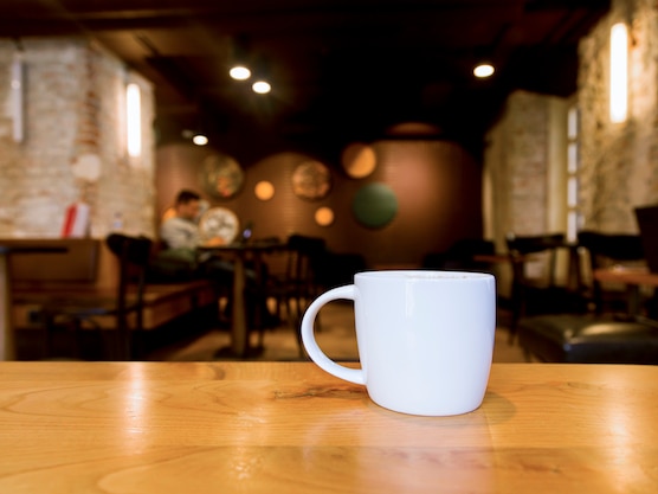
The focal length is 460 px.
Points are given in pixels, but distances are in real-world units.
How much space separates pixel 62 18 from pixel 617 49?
4.72m

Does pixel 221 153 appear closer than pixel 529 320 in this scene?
No

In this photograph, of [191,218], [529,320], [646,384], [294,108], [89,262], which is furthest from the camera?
[294,108]

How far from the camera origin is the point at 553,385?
47 cm

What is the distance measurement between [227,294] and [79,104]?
7.54ft

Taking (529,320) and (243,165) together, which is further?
(243,165)

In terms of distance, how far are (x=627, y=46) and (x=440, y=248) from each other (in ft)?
15.0

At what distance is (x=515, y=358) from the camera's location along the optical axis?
342cm

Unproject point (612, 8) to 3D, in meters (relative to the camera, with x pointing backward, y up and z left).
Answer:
(-3.97, 2.02, -2.41)

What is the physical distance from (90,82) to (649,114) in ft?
15.8

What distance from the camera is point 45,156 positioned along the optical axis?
4.25 m

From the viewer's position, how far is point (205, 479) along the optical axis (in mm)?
275

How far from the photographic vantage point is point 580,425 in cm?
37

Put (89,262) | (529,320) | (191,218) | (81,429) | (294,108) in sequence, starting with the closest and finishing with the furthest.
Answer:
(81,429) < (529,320) < (89,262) < (191,218) < (294,108)

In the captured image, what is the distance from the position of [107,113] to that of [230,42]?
4.73ft

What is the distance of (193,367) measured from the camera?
53 centimetres

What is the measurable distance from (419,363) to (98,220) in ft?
15.3

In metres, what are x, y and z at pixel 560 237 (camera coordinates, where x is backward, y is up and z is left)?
(-5.05, 0.10, -2.51)

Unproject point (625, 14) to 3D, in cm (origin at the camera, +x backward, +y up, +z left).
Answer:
(-375, 187, -238)

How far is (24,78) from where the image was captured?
13.9ft

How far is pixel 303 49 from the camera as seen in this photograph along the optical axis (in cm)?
501

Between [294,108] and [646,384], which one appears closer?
[646,384]

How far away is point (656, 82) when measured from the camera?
131 inches
